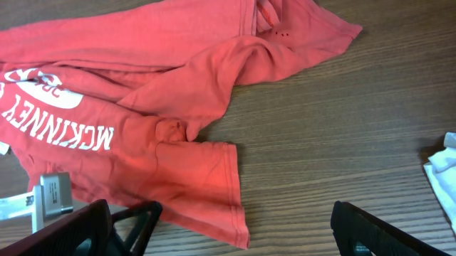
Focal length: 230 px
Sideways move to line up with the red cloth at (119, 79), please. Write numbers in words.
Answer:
Fifteen centimetres to the left
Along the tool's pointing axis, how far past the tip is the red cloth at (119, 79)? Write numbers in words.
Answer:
Twenty-six centimetres
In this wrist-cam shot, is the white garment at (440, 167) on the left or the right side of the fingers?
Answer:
Right
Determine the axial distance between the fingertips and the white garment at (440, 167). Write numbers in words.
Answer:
Thirteen centimetres
